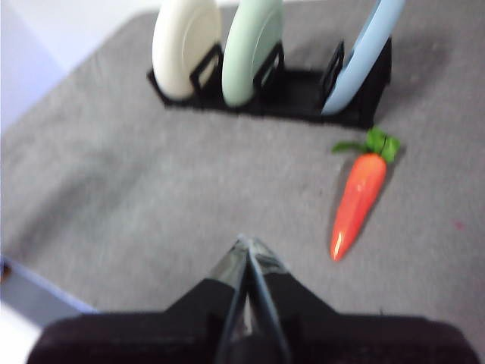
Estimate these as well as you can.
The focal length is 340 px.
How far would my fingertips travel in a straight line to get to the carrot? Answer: About 35.2 centimetres.
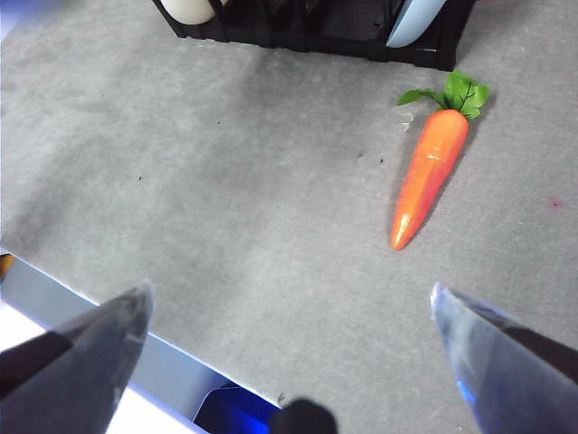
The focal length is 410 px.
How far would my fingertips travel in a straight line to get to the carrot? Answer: About 29.3 centimetres.
